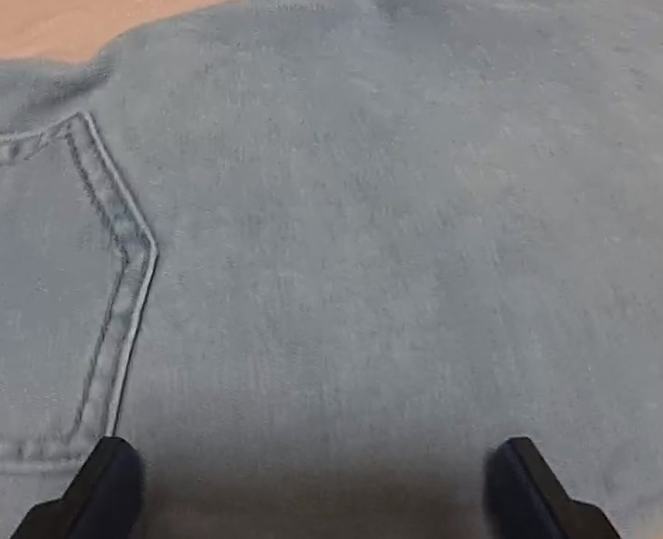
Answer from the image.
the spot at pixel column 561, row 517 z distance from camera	7.9 cm
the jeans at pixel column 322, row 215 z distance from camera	13.6 cm
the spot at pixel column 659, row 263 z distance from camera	13.8 cm
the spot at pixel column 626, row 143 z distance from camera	16.1 cm
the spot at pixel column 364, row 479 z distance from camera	10.7 cm
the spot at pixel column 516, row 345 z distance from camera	12.4 cm
